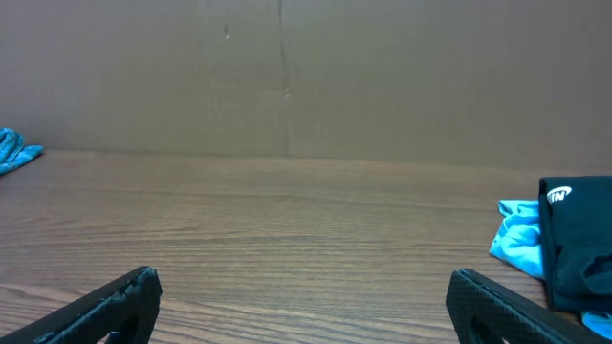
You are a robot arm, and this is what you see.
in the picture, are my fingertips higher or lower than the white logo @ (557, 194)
lower
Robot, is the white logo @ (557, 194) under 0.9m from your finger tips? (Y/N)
Y
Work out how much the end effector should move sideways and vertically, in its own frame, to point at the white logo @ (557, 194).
right: 0.290m / down: 0.099m
